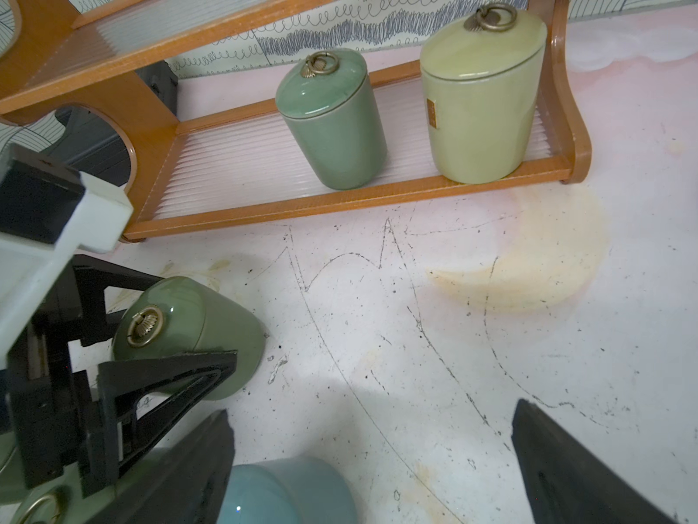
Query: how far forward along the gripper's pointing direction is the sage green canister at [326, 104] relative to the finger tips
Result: Roughly 180 millimetres.
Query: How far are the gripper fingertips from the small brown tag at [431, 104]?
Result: Roughly 194 millimetres.
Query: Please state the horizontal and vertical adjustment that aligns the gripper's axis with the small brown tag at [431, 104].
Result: Right by 42 millimetres / up by 84 millimetres.
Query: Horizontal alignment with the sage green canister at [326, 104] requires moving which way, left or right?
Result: Left.
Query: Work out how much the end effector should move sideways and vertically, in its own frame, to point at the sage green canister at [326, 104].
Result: Left by 35 millimetres / up by 84 millimetres.
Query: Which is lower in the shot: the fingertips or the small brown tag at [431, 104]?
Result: The fingertips.
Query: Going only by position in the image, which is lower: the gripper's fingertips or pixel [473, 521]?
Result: Pixel [473, 521].
